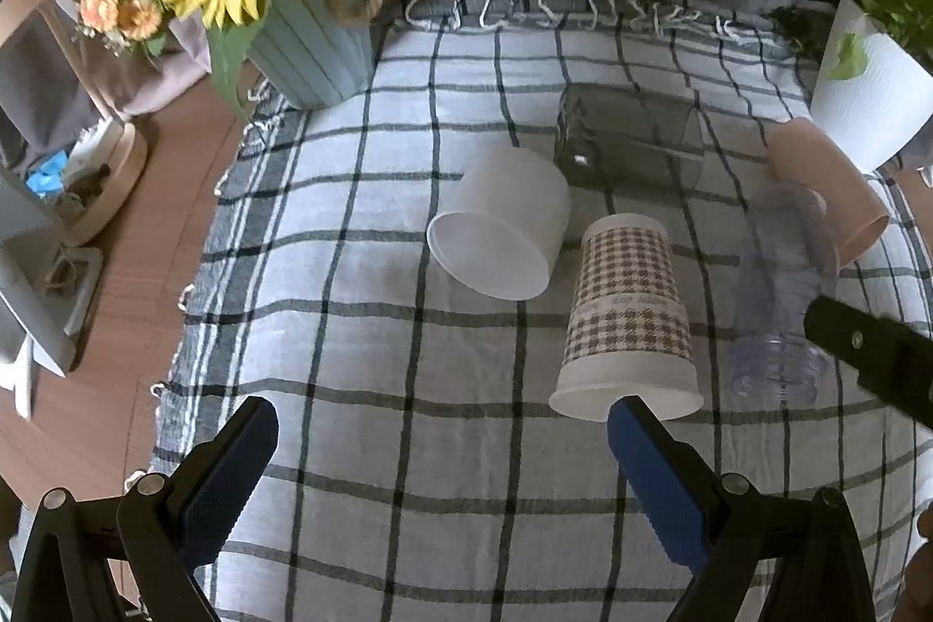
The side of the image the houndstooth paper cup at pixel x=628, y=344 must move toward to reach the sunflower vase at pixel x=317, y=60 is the left.
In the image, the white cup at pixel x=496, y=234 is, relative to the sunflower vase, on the right.
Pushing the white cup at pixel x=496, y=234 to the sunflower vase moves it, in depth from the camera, farther
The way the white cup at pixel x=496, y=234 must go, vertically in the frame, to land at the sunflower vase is up.
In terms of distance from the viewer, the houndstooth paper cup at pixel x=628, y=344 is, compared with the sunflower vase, closer.
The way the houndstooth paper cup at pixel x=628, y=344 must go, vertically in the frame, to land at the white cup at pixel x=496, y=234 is up.
